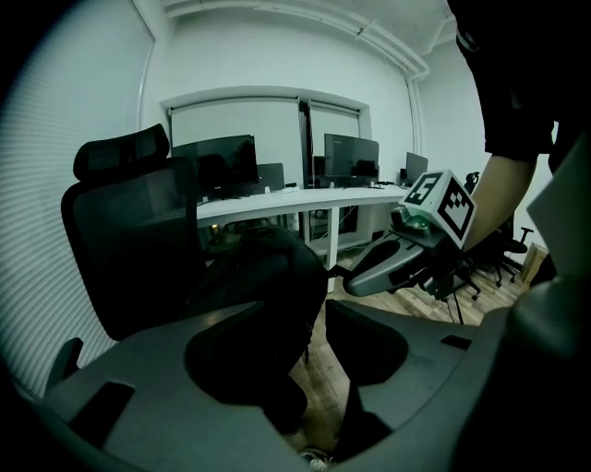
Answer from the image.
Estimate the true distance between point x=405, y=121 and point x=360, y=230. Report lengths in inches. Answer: ~76.5 in.
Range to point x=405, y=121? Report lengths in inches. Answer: ~58.2 in.
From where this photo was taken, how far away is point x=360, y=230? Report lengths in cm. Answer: ~195.3 cm.
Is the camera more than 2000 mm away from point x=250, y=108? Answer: Nope.
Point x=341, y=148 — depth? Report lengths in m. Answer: ~1.096 m.
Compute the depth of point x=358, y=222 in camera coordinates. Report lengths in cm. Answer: ~196.2 cm.
